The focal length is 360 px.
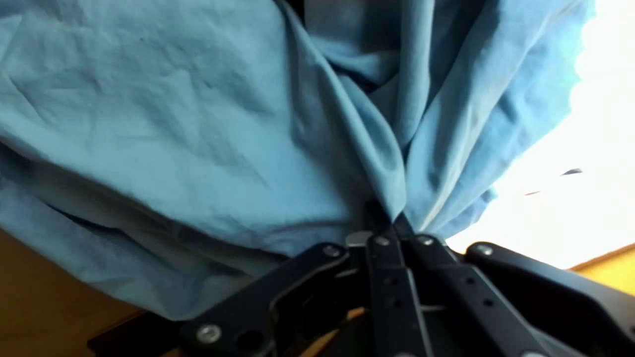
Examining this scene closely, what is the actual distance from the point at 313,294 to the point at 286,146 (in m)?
0.081

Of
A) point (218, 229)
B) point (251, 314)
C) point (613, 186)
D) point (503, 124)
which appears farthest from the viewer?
point (613, 186)

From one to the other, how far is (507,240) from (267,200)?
0.292 metres

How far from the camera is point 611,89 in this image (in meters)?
0.279

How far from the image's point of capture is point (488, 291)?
3.65 inches

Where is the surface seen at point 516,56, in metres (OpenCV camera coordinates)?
(0.094, -0.060, 0.174)

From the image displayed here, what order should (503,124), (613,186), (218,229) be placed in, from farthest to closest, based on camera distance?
(613,186)
(503,124)
(218,229)

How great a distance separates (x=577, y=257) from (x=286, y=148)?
0.374m

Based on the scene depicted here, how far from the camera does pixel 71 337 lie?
35.1 centimetres

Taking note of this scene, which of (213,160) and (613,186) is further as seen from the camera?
(613,186)

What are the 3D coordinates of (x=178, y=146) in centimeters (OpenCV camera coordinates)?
(-6.5, -1.6, 16.7)

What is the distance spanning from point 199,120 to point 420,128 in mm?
104

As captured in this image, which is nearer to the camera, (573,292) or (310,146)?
(573,292)

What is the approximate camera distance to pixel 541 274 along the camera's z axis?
0.106 metres

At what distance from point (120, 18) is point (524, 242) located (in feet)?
1.259

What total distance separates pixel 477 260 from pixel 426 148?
6.9 centimetres

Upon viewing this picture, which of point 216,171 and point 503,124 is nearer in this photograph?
point 216,171

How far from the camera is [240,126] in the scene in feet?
0.556

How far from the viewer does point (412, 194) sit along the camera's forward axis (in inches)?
6.55

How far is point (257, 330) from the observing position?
0.087 metres

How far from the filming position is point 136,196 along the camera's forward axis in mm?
158

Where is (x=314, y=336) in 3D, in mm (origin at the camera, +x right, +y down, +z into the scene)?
(-2, 49, 114)

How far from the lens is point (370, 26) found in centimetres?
17.3
